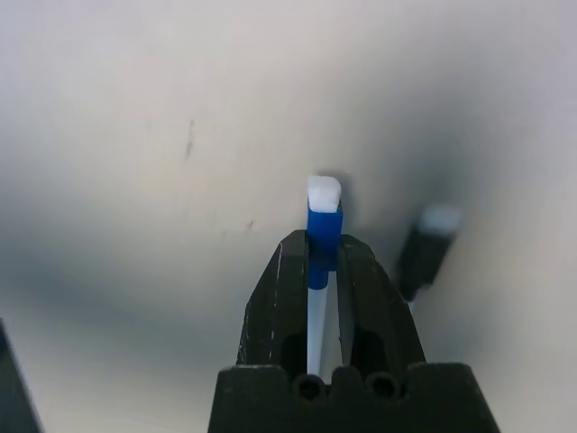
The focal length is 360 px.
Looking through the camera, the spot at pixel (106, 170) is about 13 centimetres away.
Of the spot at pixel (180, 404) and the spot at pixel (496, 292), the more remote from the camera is the spot at pixel (180, 404).
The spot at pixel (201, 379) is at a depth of 17 centimetres.
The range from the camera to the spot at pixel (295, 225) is 14 centimetres.
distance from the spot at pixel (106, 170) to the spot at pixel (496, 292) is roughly 16 centimetres
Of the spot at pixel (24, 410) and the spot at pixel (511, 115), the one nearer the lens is the spot at pixel (511, 115).
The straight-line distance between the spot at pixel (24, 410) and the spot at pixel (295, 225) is 17 centimetres.
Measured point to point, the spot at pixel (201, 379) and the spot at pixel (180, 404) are 2 centimetres apart.
